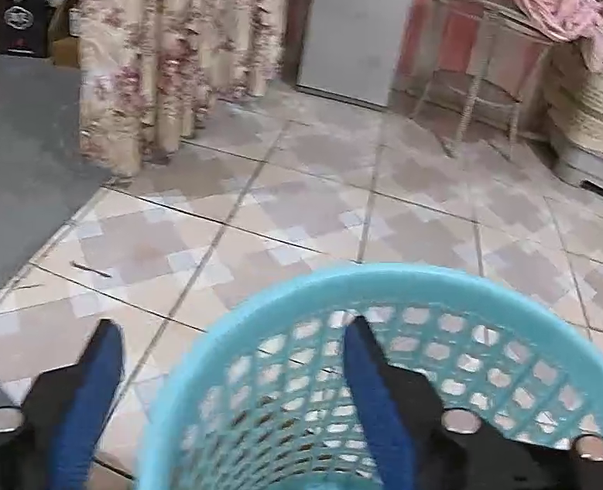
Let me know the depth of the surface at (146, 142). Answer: Roughly 1.08 meters.
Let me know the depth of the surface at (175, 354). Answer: Roughly 0.78 meters.
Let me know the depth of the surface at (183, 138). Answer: Roughly 1.21 meters.
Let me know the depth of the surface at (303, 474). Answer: Roughly 0.37 meters.
